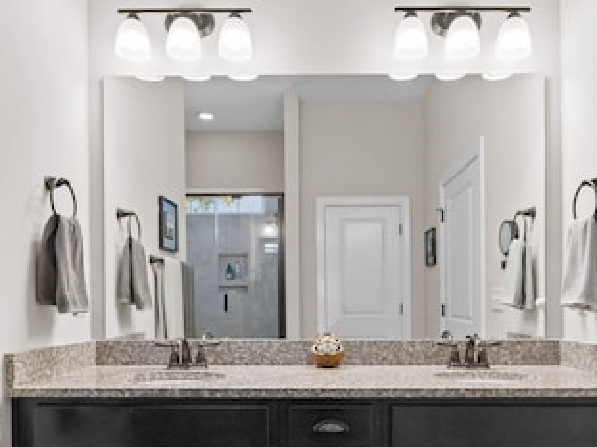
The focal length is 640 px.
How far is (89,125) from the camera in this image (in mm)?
2698

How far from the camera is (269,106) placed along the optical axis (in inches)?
108

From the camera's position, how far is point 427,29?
269cm

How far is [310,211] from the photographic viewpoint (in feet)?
8.92

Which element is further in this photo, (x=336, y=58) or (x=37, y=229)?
(x=336, y=58)

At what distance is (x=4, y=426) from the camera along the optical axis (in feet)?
6.24

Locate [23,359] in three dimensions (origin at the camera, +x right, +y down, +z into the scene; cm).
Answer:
(-86, 43, 200)

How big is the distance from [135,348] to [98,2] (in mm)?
1401

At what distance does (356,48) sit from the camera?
2.71m

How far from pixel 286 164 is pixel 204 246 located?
1.61 feet

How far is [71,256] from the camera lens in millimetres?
2225

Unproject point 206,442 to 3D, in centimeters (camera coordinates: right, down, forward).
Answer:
(-28, 67, 188)

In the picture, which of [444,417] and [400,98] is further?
[400,98]

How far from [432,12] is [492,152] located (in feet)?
2.01

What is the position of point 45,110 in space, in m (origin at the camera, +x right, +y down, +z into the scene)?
(-0.87, -0.38, 2.30)

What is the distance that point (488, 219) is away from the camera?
258cm

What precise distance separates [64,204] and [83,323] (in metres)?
0.47

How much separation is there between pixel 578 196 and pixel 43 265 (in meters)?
1.94

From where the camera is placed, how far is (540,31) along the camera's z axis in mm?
2651

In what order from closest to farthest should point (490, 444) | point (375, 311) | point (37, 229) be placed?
1. point (490, 444)
2. point (37, 229)
3. point (375, 311)

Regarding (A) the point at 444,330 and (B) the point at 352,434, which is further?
(A) the point at 444,330

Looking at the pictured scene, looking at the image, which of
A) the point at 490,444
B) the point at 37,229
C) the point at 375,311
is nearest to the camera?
the point at 490,444

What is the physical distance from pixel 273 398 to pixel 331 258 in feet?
2.96
